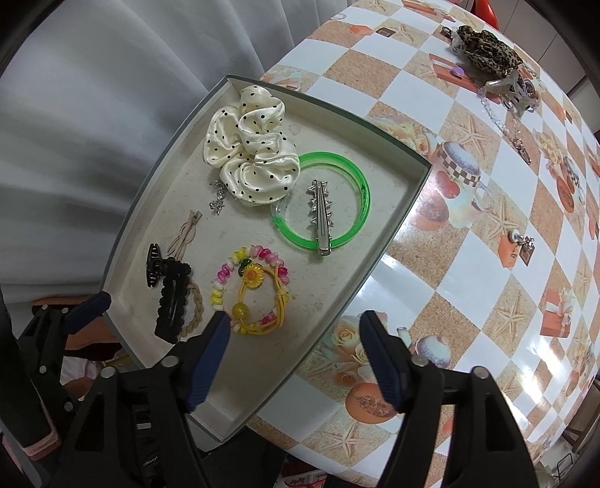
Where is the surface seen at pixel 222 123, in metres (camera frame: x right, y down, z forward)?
(-0.056, -0.105, 0.155)

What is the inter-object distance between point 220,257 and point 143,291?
0.113m

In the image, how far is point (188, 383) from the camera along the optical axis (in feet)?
0.217

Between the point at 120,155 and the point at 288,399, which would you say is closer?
the point at 288,399

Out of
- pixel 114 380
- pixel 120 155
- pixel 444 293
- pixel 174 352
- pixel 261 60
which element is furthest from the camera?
pixel 261 60

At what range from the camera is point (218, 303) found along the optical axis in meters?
0.186

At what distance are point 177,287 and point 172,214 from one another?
7.6 cm

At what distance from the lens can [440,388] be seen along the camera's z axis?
2.19 inches

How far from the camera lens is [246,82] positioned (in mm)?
174

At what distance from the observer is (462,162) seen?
6.25 inches

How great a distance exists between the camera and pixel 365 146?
0.169m

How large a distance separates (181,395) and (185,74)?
498mm

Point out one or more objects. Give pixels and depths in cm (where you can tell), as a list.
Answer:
- small earring (523, 244)
- sunflower tie (250, 276)
- black snap clip (171, 300): 19.2 cm
- dotted cream scrunchie (251, 150): 15.5 cm
- shallow cream tray (407, 199)
- leopard scrunchie (488, 45)

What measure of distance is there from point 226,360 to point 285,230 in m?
0.128

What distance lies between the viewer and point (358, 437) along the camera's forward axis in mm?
163

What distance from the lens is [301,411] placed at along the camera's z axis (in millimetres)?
176

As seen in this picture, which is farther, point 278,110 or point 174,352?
point 278,110

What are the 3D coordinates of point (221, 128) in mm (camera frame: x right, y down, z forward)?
(-58, -102, 157)
